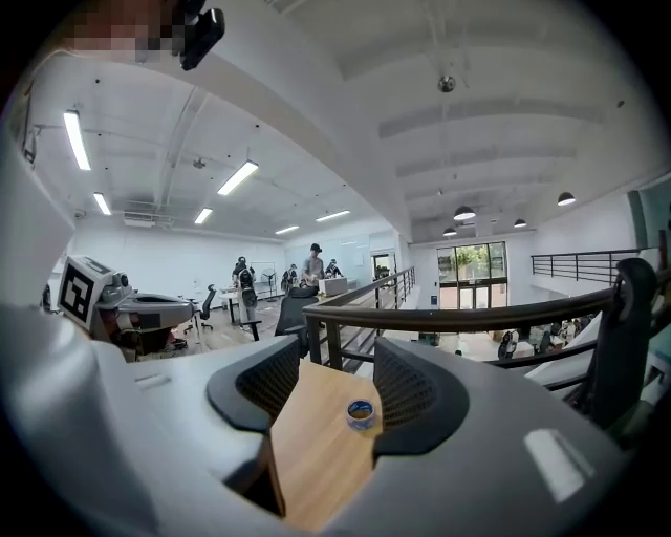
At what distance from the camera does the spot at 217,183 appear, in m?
3.397
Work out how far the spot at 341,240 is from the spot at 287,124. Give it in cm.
529.4
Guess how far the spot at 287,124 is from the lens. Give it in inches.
32.4
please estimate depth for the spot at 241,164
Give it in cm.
303.6
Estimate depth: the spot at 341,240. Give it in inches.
239.7
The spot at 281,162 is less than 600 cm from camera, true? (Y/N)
Y
